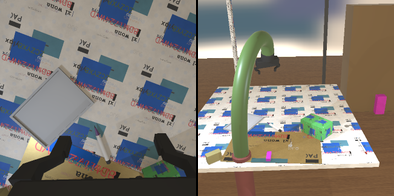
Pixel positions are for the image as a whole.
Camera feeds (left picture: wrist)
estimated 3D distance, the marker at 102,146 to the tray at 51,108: 19.6 cm.
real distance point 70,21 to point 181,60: 34.7 cm.
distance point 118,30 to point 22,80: 31.9 cm.
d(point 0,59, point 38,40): 12.6 cm.
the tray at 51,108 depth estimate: 44.5 cm.
